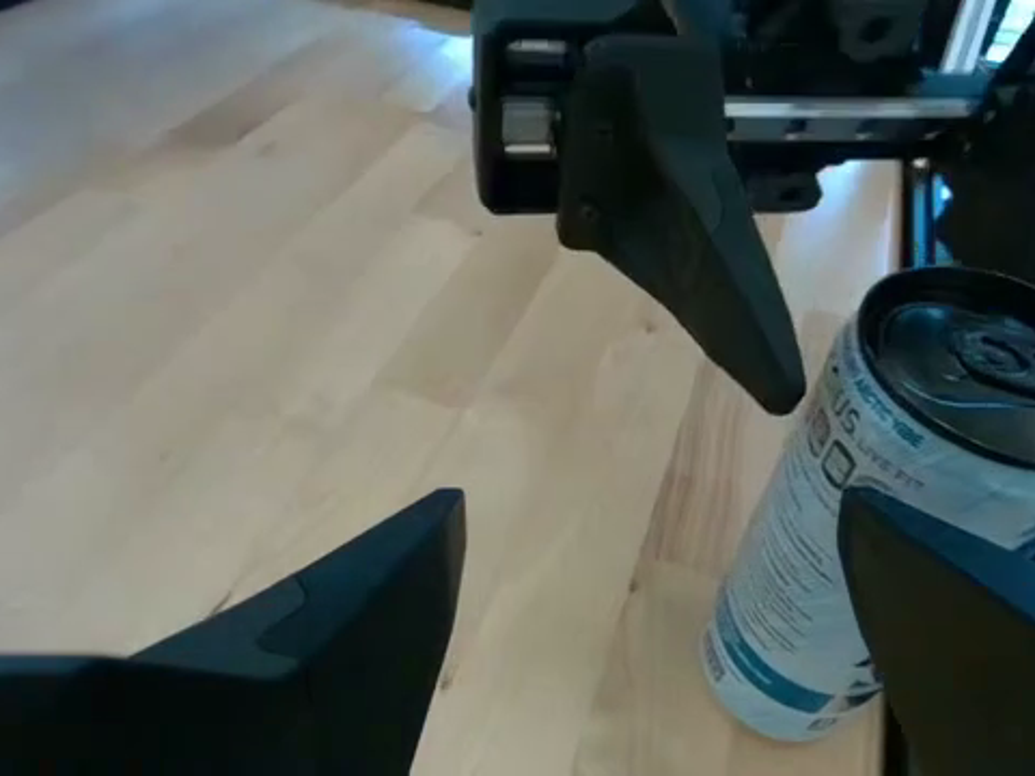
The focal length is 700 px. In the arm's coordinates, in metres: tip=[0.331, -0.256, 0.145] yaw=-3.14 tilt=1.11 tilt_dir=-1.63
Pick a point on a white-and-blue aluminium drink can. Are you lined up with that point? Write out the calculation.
White-and-blue aluminium drink can: at (796, 565)
Spot straight below the gripper: below the image
Error right in the image ≈ 0.050 m
Error up in the image ≈ 0.027 m
Image right, in the arm's axes = (cos(yaw), sin(yaw)) = (cos(-3.14), sin(-3.14)) = (-1.000, -0.002)
Image up, in the arm's axes = (-sin(yaw), cos(yaw)) = (0.002, -1.000)
Move = error right × image right + error up × image up = 0.050 × (-1.000, -0.002) + 0.027 × (0.002, -1.000) = (-0.050, -0.027) m
Target = tip + move = (0.331, -0.256) + (-0.050, -0.027) = (0.281, -0.283) m
Distance to move = √((-0.050)² + (-0.027)²) = 0.057 m
Lined up (within 0.02 m)? 0.057 ≥ 0.02, so no
